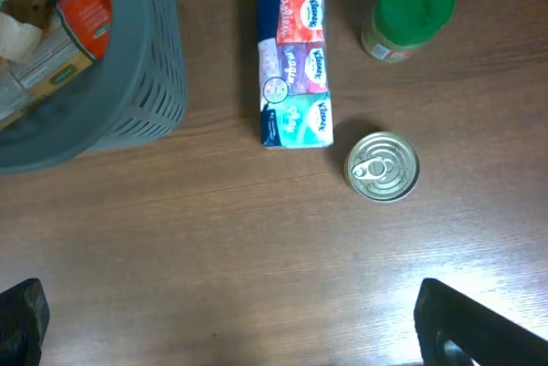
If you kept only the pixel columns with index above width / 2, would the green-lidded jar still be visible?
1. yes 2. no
1.

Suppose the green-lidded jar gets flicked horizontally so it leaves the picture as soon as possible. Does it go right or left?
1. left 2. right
2.

